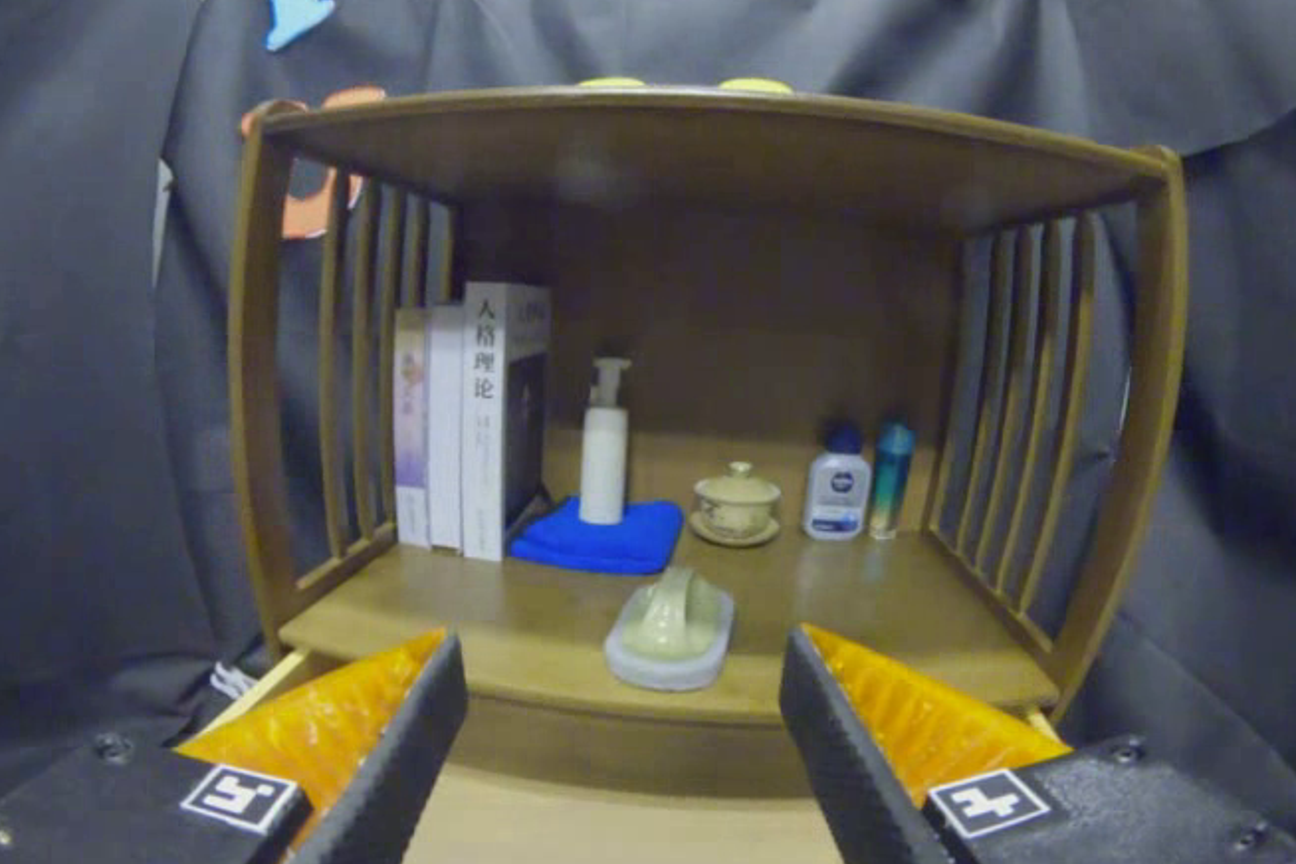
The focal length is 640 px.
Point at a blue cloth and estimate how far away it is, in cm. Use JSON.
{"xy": [627, 547], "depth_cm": 54.7}
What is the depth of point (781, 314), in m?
0.630
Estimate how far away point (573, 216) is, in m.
0.636
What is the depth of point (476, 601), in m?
0.453
